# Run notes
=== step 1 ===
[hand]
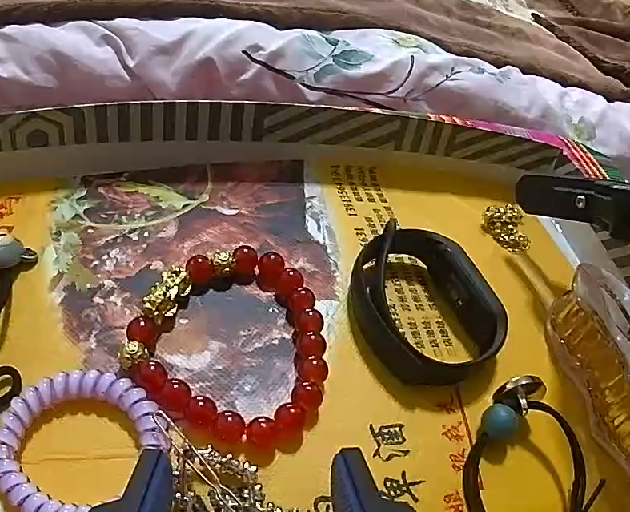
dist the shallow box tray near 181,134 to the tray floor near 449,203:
13.6 centimeters
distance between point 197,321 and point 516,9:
119.8 centimeters
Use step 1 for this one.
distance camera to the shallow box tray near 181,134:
21.5 centimeters
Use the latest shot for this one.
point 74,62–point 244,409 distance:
44.1 centimeters
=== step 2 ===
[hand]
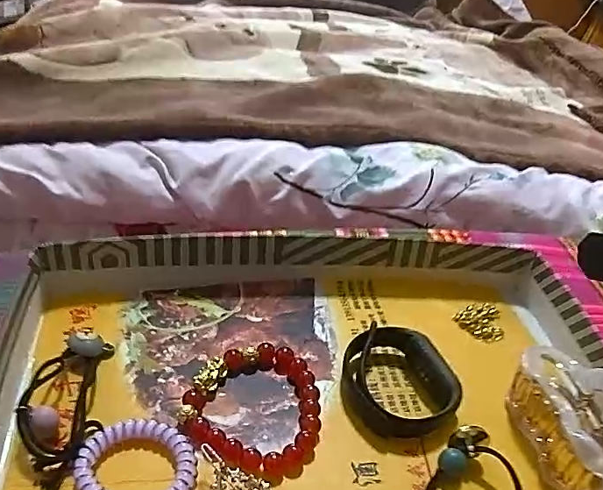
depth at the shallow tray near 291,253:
32.9 centimeters
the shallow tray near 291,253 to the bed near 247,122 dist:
40.0 centimeters
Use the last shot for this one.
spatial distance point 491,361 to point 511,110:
83.7 centimeters
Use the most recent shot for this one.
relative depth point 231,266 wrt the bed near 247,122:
-36.2 centimeters
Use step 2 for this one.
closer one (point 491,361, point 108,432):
point 108,432
